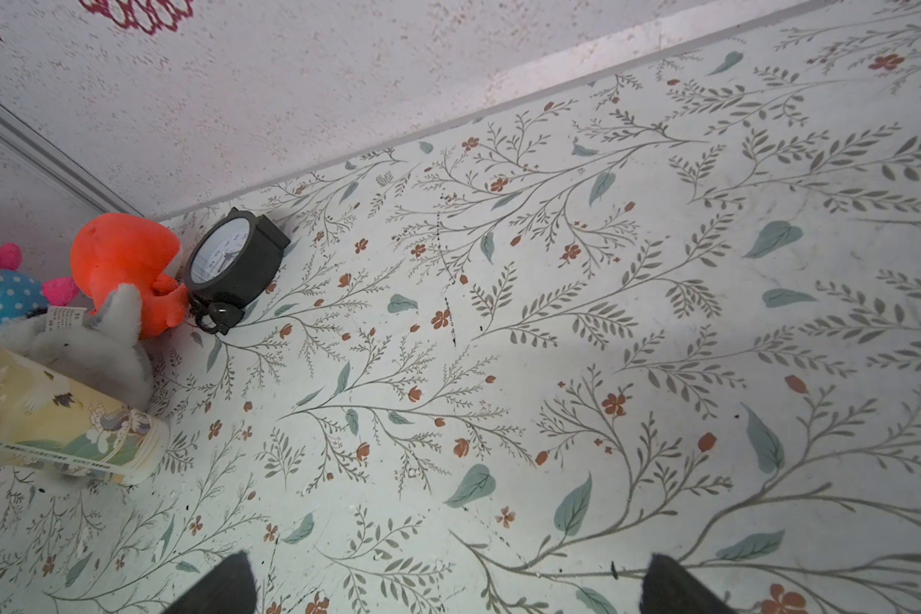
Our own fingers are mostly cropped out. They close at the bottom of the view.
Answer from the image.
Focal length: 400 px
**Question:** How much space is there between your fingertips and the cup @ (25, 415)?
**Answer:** 37.4 cm

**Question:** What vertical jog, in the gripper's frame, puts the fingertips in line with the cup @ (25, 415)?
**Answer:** down by 8.4 cm

